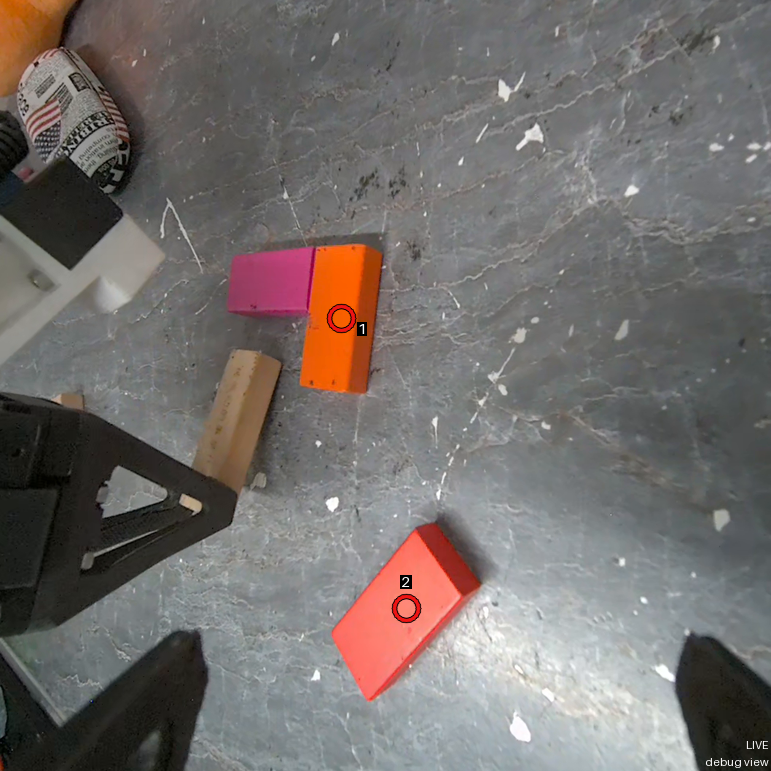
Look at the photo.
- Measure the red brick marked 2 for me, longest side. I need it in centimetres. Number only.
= 6.6
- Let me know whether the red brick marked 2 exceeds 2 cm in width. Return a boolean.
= True
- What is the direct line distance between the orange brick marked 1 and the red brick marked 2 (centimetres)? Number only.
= 11.3
